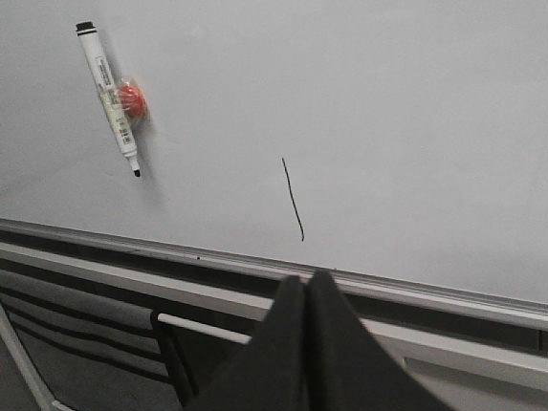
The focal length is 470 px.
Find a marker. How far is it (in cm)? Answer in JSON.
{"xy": [86, 31], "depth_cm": 38.1}
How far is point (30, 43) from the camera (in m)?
0.460
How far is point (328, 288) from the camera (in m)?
0.101
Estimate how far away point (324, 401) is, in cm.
6.8
